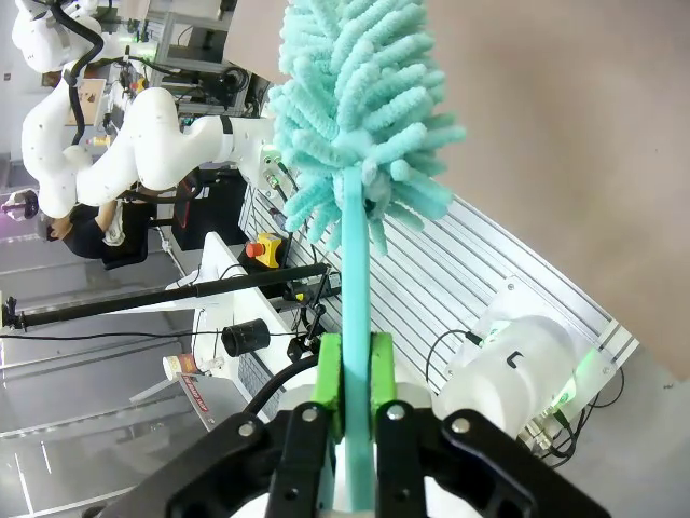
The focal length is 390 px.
The real-world distance between the spot at pixel x=66, y=186 and the spot at pixel x=580, y=266 is approximately 106 centimeters.
In the real scene, the spot at pixel x=58, y=38 and the spot at pixel x=102, y=256 are separated by 240 centimeters, point to point.
From the spot at pixel x=486, y=467 to the spot at pixel x=513, y=92 it is 46 centimeters.
The z-distance from the camera to the spot at pixel x=486, y=467 is 8 centimeters.
In this image, the depth of the spot at pixel x=580, y=266 is roughly 39 centimeters.
